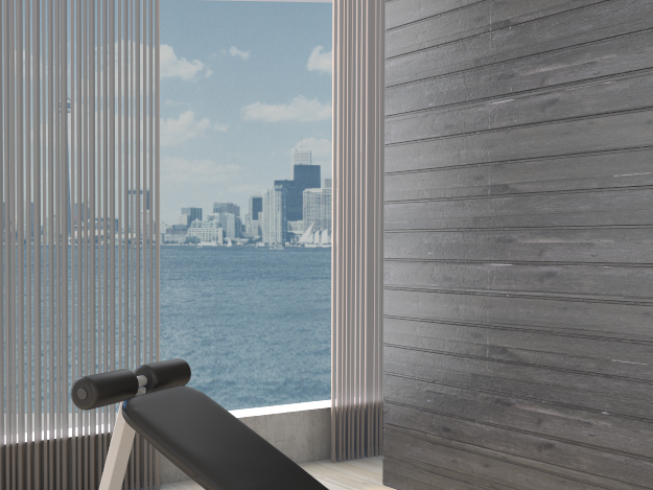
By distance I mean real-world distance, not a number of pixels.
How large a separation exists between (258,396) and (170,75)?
468 inches

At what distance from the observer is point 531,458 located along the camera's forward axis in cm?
342

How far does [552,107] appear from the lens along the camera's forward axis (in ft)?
11.0

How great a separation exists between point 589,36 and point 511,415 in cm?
140

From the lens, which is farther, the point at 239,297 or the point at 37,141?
the point at 239,297

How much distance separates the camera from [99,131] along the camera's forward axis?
12.6 feet

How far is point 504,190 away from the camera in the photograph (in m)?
3.55

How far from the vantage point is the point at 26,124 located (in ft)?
12.0

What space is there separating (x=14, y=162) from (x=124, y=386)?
168 centimetres

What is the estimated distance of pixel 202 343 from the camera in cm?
3301

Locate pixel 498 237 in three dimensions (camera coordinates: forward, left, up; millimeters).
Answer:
(3567, -658, 27)

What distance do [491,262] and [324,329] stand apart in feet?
98.3

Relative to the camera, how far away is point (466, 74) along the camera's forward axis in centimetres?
372

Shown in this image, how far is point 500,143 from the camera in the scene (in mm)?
3564

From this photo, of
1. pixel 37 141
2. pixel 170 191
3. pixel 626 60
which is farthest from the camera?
pixel 170 191

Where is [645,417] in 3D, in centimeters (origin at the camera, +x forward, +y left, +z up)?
(303, -103, -56)

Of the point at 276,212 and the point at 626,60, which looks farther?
the point at 276,212

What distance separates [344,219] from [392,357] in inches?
32.3

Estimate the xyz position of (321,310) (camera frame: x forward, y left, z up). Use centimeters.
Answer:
(3341, 20, -238)

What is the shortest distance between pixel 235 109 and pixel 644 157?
30.7 metres

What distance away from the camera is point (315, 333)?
110 ft

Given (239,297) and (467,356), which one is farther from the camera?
(239,297)

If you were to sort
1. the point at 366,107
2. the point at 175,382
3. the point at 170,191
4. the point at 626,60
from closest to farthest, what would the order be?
the point at 175,382, the point at 626,60, the point at 366,107, the point at 170,191
